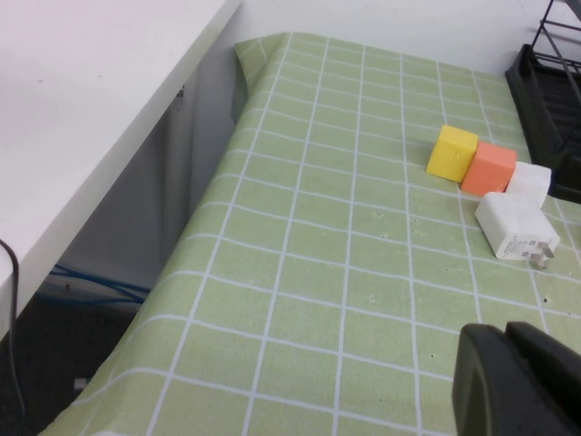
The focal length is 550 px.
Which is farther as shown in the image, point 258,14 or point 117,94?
point 258,14

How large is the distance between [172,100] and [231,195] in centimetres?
17.0

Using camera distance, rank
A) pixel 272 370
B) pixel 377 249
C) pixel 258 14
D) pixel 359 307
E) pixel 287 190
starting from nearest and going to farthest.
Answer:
pixel 272 370, pixel 359 307, pixel 377 249, pixel 287 190, pixel 258 14

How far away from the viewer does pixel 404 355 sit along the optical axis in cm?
34.8

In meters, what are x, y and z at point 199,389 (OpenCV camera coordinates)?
(-0.049, 0.091, 0.307)

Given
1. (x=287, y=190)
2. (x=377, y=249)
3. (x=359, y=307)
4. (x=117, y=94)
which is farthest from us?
(x=117, y=94)

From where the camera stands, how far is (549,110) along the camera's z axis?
0.61 metres

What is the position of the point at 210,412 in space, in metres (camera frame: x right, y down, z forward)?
(-0.041, 0.101, 0.298)

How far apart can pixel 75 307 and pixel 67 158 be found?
0.94m

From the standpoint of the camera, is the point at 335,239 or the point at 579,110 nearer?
the point at 335,239

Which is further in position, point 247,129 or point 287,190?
point 247,129

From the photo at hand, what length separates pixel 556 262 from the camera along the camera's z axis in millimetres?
445

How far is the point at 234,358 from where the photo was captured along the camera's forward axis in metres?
0.33

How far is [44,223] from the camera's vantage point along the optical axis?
0.36 meters

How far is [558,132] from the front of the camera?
1.904 feet

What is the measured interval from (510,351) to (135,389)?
0.25m

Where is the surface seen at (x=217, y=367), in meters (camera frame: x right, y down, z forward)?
(-0.040, 0.083, 0.319)

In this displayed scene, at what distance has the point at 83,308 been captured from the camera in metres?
1.27

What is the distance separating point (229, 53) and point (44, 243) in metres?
0.46

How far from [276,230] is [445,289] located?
5.19 inches

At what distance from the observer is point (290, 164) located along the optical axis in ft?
1.60

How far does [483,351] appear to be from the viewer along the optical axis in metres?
0.10

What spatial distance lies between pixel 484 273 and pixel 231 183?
213 millimetres
